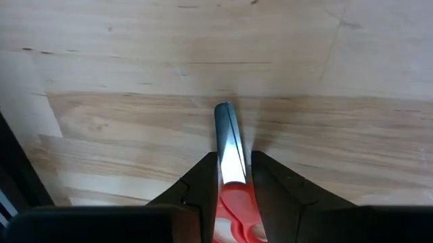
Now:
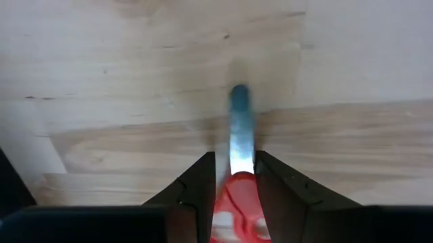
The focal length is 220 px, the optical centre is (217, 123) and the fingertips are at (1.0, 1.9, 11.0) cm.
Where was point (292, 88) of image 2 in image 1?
[322, 73]
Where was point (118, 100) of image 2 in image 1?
[123, 63]
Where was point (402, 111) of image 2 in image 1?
out of view
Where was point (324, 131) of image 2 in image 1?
[348, 126]
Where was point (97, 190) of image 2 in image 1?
[95, 159]
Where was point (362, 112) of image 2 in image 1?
[395, 109]
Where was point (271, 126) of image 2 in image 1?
[292, 113]
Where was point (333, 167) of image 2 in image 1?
[346, 166]
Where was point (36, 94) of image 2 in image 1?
[34, 47]
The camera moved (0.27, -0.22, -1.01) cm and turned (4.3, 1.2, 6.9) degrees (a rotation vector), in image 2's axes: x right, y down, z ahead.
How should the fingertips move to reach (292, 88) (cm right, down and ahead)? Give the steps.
Match in image 1: (322, 73)
Lens distortion: small
Without the rotation = (322, 73) rotated by (-4.3, -1.2, -6.9) degrees = (309, 79)
Parallax in x = 309 − 292 = 17 px
Pixels from centre = 309 − 217 = 92 px
Depth = (focal length × move right − pixels from centre × move ahead) ÷ parallax = (220 × 0.27 − 92 × (-1.01)) ÷ 17 = (59.4 − (-92.92)) ÷ 17 = 152.32 ÷ 17 = 9.0 cm
Right of the camera = (x − centre x) × depth ÷ focal length = (292 − 217) × 9.0 ÷ 220 = 3.1 cm
Down from the camera = (y − centre y) × depth ÷ focal length = (88 − 123) × 9.0 ÷ 220 = -1.4 cm
From the fingertips = (right, down, depth) − fingertips = (3.1, -1.4, 9.0) − (1.0, 1.9, 11.0) = (2.1, -3.3, -2.0) cm
Between the fingers? no
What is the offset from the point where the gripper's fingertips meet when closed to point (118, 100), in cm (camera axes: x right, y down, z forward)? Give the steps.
Match in image 1: (123, 63)
Lens distortion: small
Without the rotation = (123, 63) rotated by (-4.3, -1.2, -6.9) degrees = (113, 92)
Parallax in y = 92 − 100 = -8 px, too small to triangulate
Estimated depth ≈ 10.1 cm
Right of the camera = (x − centre x) × depth ÷ focal length = (118 − 217) × 10.1 ÷ 220 = -4.5 cm
Down from the camera = (y − centre y) × depth ÷ focal length = (100 − 123) × 10.1 ÷ 220 = -1.1 cm
From the fingertips = (right, down, depth) − fingertips = (-4.5, -1.1, 10.1) − (1.0, 1.9, 11.0) = (-5.5, -3.0, -0.9) cm
Between the fingers? no
